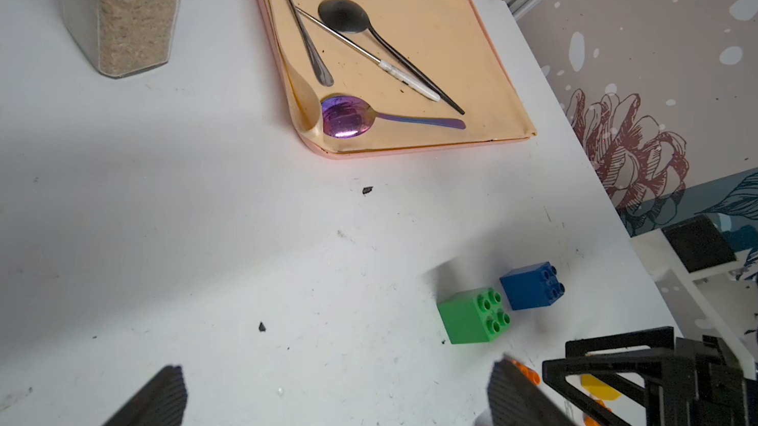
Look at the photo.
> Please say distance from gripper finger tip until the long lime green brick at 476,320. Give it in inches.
About 8.3 in.
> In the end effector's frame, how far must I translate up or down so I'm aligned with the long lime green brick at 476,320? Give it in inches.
Down: 4.8 in.
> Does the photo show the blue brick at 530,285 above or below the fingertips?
Above.
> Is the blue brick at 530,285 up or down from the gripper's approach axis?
Down.
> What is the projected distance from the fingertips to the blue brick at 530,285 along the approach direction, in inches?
About 7.3 in.
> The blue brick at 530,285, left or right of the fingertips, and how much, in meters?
Right: 0.187 m.
